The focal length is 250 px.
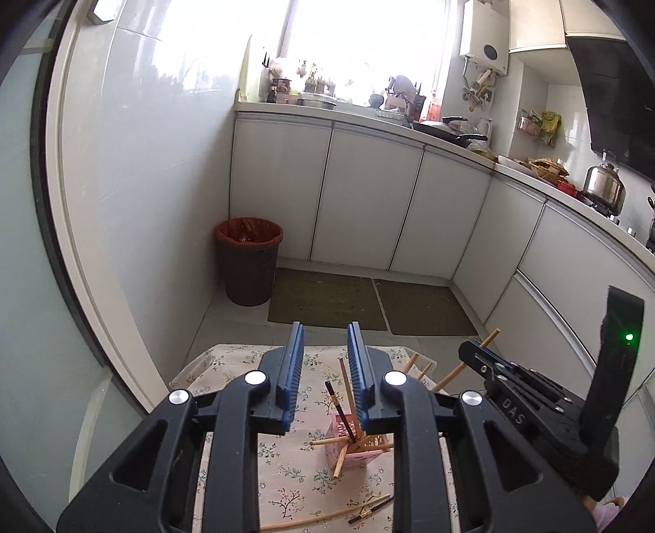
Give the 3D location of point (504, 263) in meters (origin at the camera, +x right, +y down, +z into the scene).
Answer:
(0.774, -0.023, 0.912)

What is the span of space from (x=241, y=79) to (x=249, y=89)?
0.275 ft

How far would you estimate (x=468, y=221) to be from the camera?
3.696 feet

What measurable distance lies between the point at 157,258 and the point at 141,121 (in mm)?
323

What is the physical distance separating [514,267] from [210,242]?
123.7 cm

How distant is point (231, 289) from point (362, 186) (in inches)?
27.32

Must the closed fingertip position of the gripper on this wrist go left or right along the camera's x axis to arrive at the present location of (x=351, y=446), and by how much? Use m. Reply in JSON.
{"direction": "right", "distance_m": 0.035}

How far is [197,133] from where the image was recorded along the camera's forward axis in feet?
1.92

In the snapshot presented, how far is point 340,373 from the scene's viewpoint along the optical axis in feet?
1.63

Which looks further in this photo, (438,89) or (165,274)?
(438,89)

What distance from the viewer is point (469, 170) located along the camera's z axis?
98.8 centimetres

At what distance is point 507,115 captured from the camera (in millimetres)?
1075

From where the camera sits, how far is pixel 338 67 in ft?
3.97

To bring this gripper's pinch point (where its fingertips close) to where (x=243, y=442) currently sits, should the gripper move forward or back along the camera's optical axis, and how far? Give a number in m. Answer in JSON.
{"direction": "back", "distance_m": 0.080}

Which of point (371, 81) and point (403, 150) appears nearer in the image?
point (403, 150)

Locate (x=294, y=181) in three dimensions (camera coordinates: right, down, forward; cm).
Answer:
(-13.6, -36.5, 100.6)

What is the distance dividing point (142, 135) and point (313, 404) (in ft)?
2.03

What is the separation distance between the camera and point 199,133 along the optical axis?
0.59 m

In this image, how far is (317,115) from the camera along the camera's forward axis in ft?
2.79

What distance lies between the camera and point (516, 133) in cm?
104.8

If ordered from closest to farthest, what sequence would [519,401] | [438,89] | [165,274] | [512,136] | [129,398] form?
1. [519,401]
2. [129,398]
3. [165,274]
4. [512,136]
5. [438,89]

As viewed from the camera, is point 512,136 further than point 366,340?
Yes

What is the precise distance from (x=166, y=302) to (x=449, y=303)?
129.4 cm

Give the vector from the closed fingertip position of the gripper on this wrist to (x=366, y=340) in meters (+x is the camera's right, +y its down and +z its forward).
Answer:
(0.152, 0.246, 0.825)

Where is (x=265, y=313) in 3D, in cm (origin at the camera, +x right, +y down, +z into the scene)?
(-25.1, 17.7, 99.1)

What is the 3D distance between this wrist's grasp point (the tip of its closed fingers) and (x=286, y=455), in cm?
35.4

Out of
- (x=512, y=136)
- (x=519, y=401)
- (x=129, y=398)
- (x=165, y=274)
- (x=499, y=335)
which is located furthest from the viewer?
(x=512, y=136)
